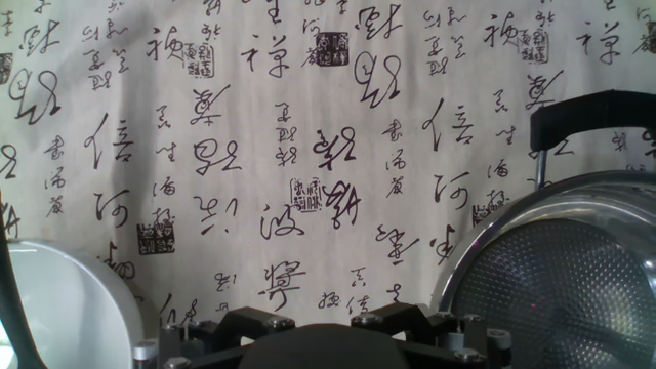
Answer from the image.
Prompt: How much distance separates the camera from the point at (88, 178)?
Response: 41.8 centimetres

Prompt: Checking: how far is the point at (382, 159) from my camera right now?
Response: 42.5 centimetres

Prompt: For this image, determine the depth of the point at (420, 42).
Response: 42.7 centimetres

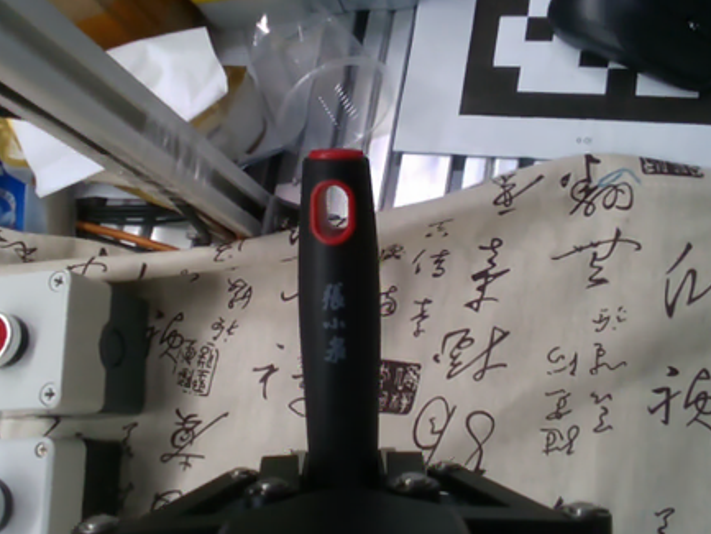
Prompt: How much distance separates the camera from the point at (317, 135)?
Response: 47.9 centimetres

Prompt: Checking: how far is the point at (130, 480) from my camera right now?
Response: 45.4 centimetres

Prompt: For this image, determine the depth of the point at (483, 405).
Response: 39.8 centimetres

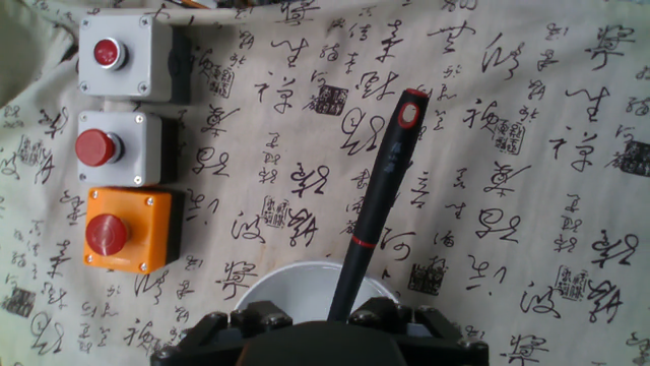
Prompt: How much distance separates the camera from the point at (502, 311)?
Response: 46.2 centimetres

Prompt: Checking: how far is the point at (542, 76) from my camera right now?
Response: 44.8 centimetres

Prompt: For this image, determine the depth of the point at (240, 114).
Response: 49.3 centimetres

